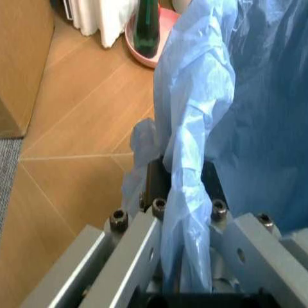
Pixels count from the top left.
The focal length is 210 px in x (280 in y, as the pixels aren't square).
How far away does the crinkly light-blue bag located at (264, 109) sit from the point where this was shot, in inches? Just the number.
8.3
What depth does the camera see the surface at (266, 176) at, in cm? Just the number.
23.3
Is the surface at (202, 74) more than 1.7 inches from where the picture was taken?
yep
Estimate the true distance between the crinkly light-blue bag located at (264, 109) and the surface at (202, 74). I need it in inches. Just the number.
5.9
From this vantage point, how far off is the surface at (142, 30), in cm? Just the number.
57.2
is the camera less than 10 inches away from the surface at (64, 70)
nope
